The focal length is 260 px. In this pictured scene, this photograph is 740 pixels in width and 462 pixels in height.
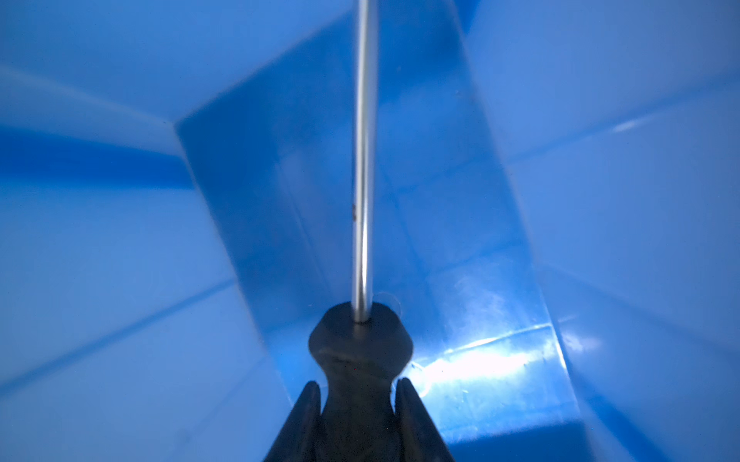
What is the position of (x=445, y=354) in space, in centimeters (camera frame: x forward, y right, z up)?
(11.3, 3.6, -4.7)

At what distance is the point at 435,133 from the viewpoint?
0.096 metres

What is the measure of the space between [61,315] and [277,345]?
77mm

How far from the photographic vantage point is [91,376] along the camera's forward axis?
0.236 ft

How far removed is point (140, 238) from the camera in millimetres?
93

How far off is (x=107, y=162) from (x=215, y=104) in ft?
0.144

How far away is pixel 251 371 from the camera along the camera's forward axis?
0.118 meters

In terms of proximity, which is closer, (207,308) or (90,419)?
(90,419)

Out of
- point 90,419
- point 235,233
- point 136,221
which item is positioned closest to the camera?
point 90,419

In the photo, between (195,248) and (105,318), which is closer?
(105,318)

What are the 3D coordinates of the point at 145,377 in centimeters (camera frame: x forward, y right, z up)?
(8.3, -7.0, -4.2)

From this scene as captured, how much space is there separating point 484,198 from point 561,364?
71mm

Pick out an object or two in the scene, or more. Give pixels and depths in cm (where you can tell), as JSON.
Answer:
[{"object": "screwdriver", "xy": [362, 240]}, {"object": "bin", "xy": [120, 240], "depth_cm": 8.7}]

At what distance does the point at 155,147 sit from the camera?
4.19 inches

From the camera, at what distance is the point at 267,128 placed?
0.108 m

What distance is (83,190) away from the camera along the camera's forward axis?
81mm

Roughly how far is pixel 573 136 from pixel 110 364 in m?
0.139

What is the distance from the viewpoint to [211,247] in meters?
0.117
